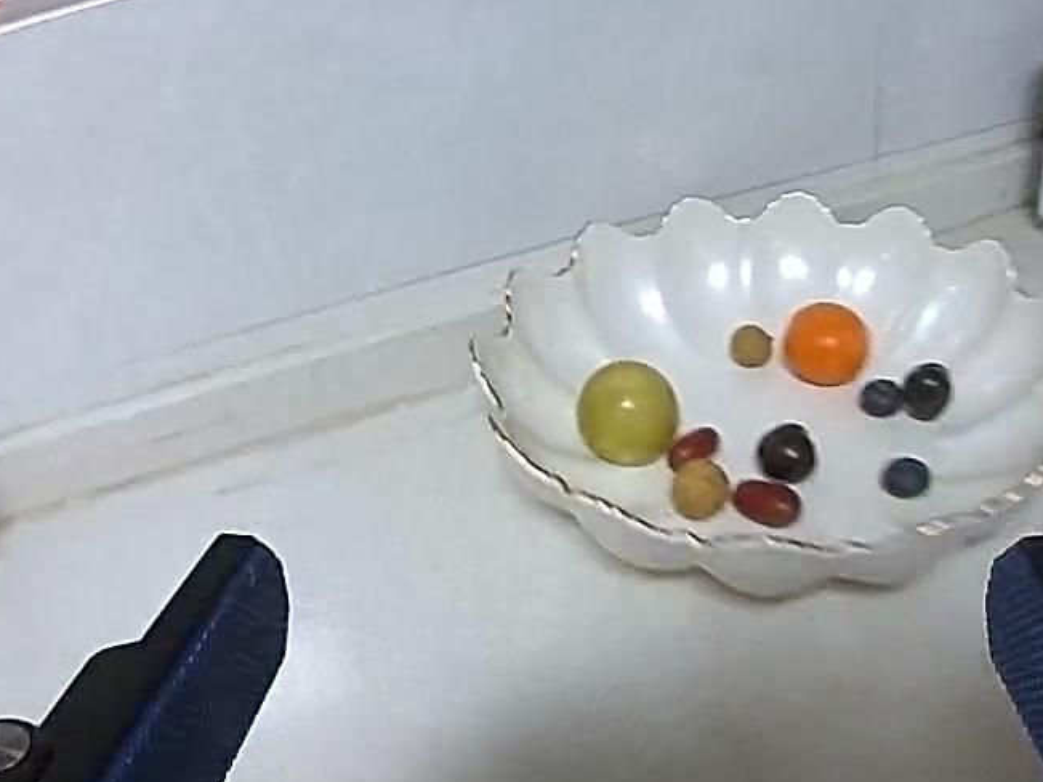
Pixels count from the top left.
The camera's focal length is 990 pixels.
- Looking at the picture, would you say the white scalloped bowl at 660,298 is left or right of the orange fruit at 821,342?
- left
- Horizontally in the photo, is the path from the green fruit at 625,407 to the orange fruit at 821,342 to the right or to the left?
- right
- Is the green fruit at 625,407 narrow enough to fit in the gripper, which opens to 4 in?
- yep
